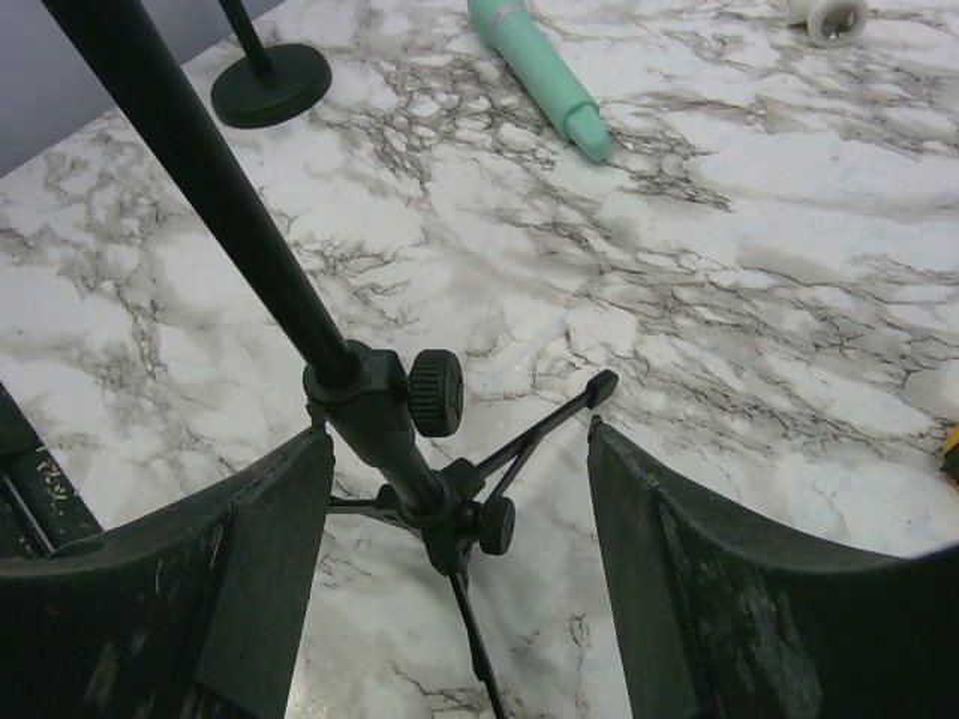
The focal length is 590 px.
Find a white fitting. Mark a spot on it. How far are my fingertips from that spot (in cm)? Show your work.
Where the fingertips would meet: at (459, 440), depth ≈ 14.9 cm
White fitting: at (827, 33), depth ≈ 43.2 cm
Forward = object depth - fingertip depth = 43.2 - 14.9 = 28.3 cm
Right of the fingertips ≈ 26.2 cm
Down from the fingertips ≈ -26.4 cm
Distance = √(forward² + right² + down²) = √(28.3² + 26.2² + (-26.4)²) = 46.7 cm
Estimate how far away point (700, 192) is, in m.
0.375
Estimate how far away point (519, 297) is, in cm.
35.1
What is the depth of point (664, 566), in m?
0.088
